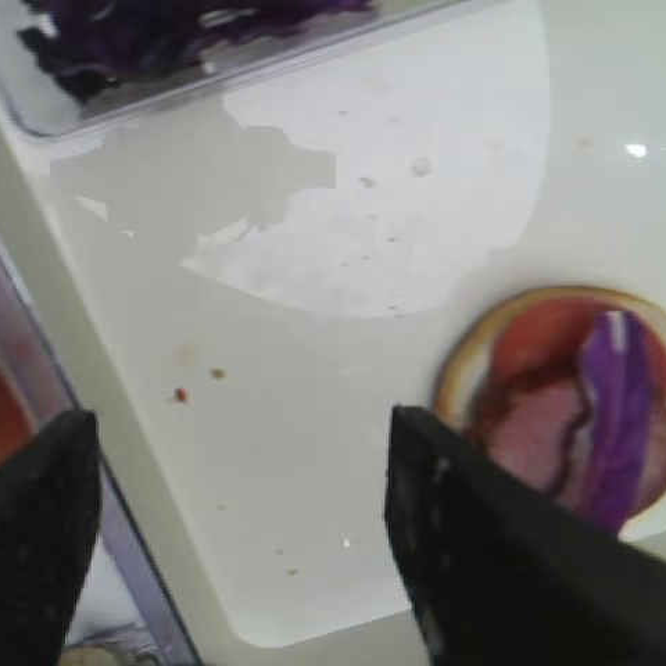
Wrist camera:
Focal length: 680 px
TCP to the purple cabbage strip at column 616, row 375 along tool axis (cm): 7.4
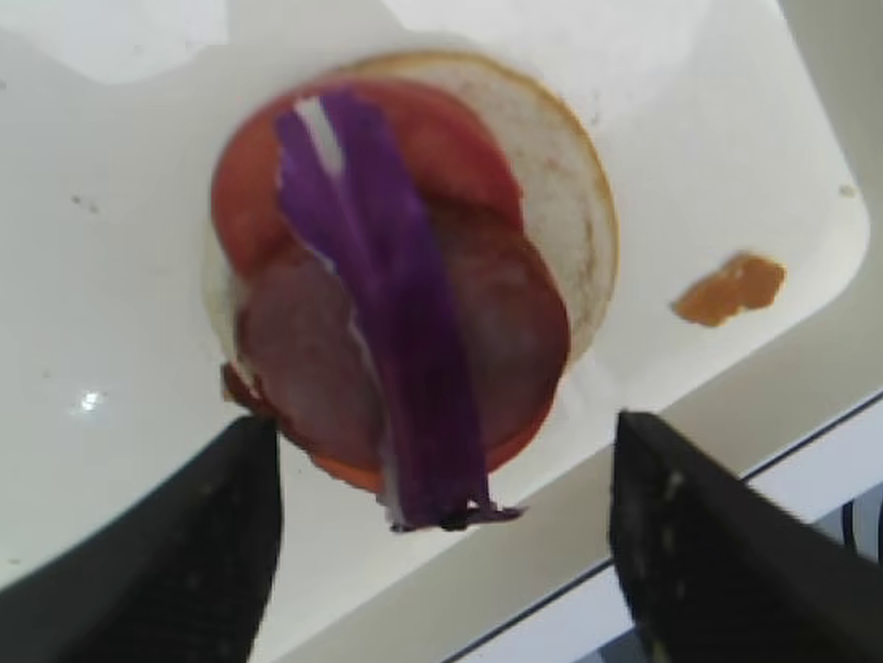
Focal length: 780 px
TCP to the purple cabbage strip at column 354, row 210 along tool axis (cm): 2.0
